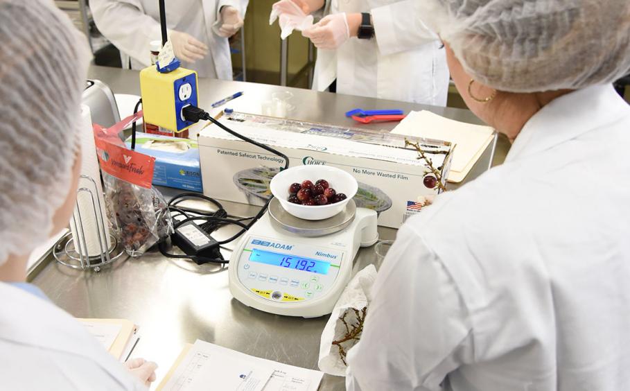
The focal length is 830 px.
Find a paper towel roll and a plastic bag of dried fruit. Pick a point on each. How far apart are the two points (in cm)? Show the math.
Paper towel roll: pixel (86, 197), depth ≈ 146.5 cm
Plastic bag of dried fruit: pixel (130, 192), depth ≈ 152.5 cm
Offset across the image ≈ 6.5 cm
Depth offset = 152.5 - 146.5 = 6.0 cm
Total distance = sqrt(offset across the image^2 + depth offset^2) = sqrt(6.5^2 + 6.0^2) = 8.8 cm
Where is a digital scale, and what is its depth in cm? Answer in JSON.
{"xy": [299, 260], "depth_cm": 145.7}
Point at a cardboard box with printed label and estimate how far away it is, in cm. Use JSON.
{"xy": [321, 146], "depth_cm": 162.4}
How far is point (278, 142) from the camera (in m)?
1.645
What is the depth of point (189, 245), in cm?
152.5
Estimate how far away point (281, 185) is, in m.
1.551
